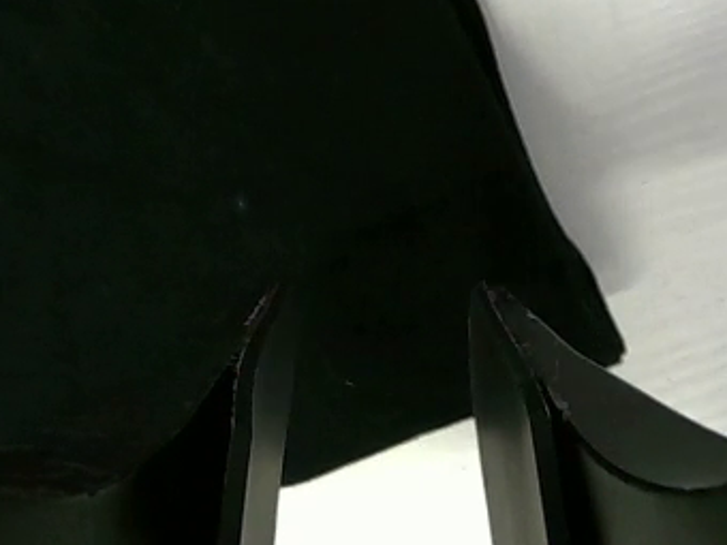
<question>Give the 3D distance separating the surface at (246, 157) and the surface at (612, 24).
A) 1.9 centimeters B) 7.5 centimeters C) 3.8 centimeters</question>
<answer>B</answer>
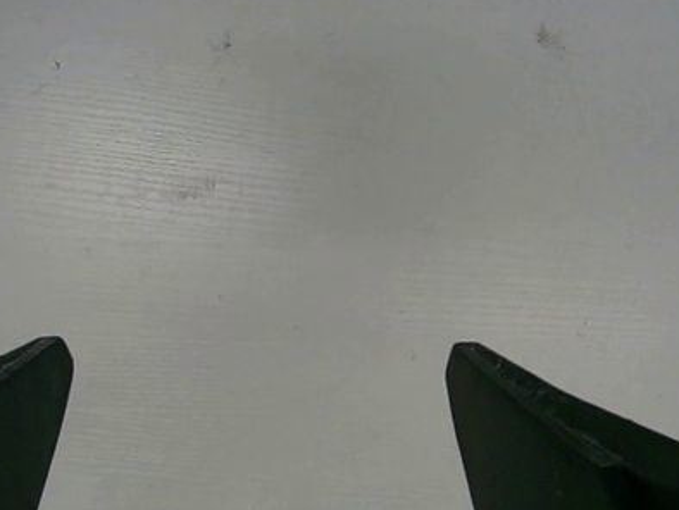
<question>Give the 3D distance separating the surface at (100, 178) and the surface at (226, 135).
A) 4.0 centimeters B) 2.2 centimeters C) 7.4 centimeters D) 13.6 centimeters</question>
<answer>C</answer>
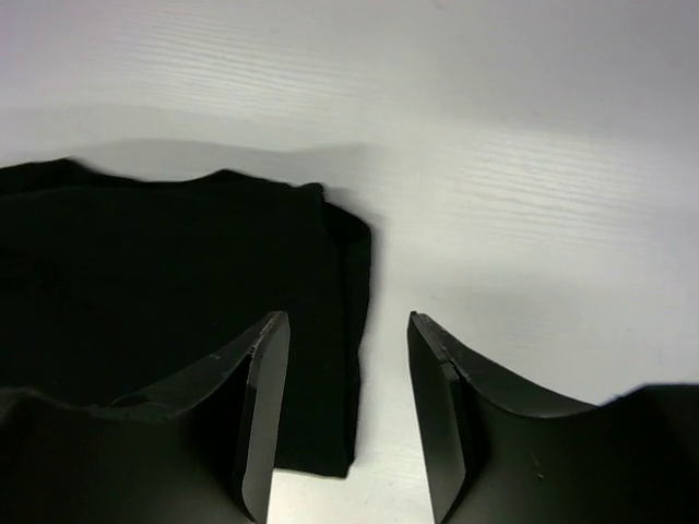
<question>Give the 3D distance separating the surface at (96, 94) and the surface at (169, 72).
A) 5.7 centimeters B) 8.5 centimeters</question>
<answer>A</answer>
